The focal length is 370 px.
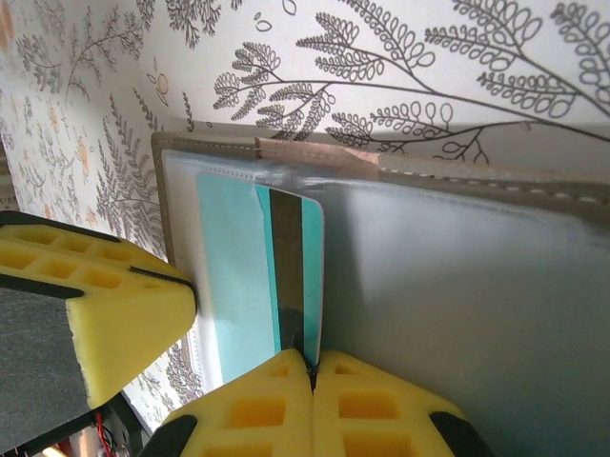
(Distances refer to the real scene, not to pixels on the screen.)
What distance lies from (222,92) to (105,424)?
0.362 metres

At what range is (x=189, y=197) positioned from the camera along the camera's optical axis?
11.5 centimetres

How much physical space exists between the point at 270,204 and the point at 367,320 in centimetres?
3.3

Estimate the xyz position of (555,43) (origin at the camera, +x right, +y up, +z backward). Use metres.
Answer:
(0.037, 0.027, -0.055)

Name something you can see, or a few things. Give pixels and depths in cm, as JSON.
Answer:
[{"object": "teal credit card", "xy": [239, 268], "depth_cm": 10.2}]

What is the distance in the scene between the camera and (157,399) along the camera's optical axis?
241mm

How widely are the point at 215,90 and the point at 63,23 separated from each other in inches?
5.98

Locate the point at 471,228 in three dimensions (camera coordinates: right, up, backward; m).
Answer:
(0.025, 0.000, -0.057)

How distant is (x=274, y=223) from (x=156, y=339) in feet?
0.210

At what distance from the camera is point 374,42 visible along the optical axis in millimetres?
75

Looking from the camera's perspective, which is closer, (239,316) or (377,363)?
(377,363)

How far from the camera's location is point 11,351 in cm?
9.4

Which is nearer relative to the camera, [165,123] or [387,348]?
[387,348]

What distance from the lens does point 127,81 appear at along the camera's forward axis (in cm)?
16.1

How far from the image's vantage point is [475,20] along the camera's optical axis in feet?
0.201

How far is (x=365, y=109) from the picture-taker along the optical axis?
80 mm

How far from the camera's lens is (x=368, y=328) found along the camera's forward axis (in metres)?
0.076

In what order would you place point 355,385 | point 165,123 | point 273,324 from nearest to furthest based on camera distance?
point 355,385 → point 273,324 → point 165,123
